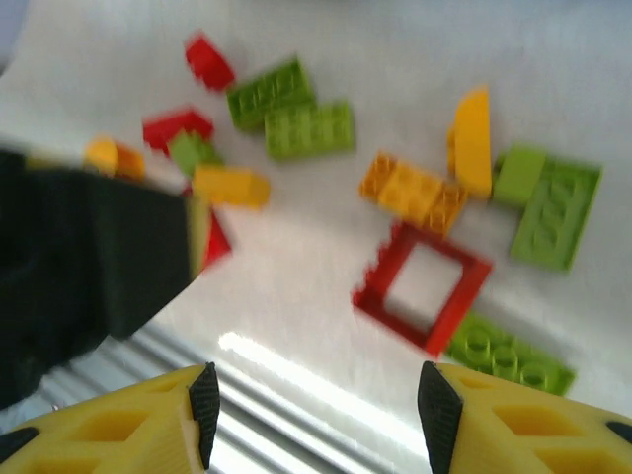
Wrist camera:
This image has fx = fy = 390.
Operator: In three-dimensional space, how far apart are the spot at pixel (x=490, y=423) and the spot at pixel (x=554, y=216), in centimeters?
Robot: 20.1
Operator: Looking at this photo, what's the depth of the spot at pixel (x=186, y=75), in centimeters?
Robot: 34.2
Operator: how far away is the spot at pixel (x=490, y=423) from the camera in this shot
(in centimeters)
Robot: 6.3
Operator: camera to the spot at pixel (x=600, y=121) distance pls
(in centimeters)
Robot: 23.2
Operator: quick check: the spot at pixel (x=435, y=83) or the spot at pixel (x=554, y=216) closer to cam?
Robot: spot at pixel (x=554, y=216)
